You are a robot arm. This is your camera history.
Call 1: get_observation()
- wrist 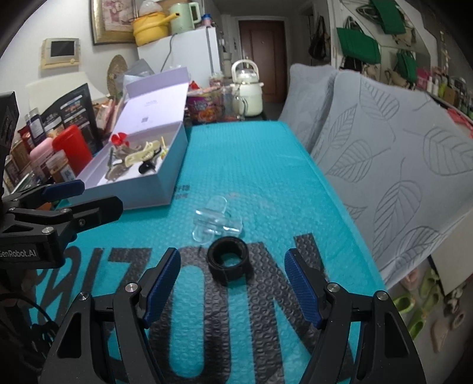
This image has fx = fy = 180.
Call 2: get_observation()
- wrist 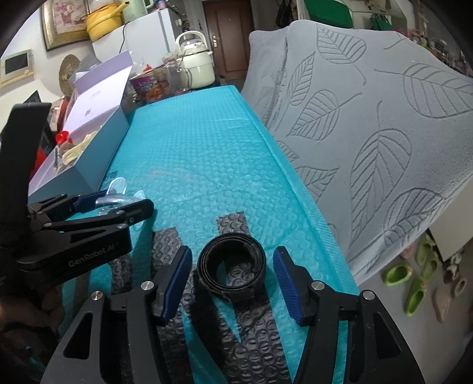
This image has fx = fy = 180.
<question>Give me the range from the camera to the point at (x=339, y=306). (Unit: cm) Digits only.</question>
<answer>6</answer>
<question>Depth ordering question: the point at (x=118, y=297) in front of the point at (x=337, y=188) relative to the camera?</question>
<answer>yes</answer>
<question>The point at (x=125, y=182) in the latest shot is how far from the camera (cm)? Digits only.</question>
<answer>21</answer>
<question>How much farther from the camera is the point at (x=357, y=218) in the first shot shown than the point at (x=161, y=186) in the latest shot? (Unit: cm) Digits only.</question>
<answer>11</answer>
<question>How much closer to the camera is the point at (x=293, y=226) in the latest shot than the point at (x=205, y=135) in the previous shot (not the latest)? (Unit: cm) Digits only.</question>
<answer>30</answer>
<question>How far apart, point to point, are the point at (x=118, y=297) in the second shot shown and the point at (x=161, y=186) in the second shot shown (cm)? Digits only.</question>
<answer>14</answer>
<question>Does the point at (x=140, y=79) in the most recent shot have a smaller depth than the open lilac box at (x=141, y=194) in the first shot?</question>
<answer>no</answer>
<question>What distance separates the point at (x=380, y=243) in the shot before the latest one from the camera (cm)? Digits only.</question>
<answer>24</answer>
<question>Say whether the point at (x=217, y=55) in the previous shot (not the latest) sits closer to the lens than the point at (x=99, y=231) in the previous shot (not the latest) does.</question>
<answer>no</answer>
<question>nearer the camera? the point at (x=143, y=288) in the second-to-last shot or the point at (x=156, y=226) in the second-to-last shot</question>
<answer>point at (x=143, y=288) in the second-to-last shot</answer>
